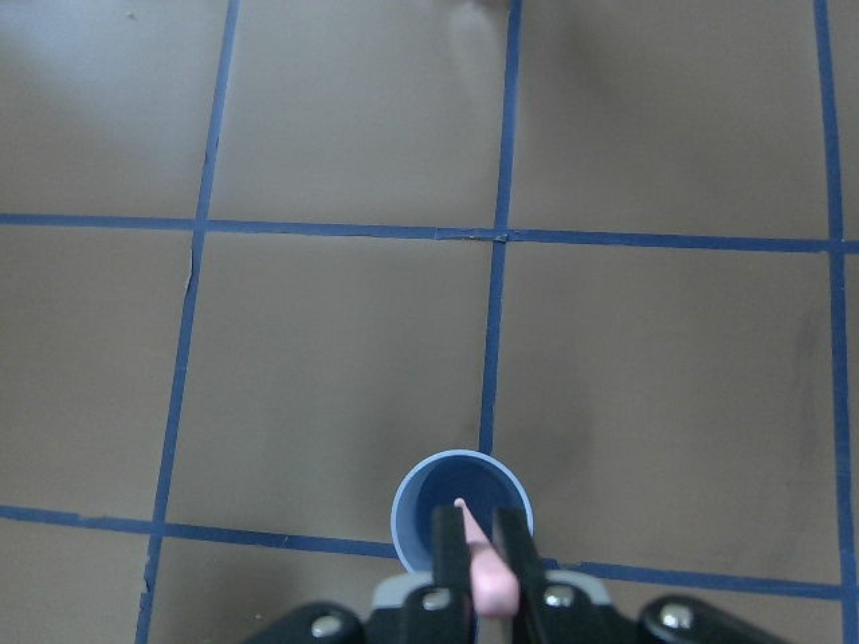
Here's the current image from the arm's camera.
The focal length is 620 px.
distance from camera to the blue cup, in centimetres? 42.0 cm
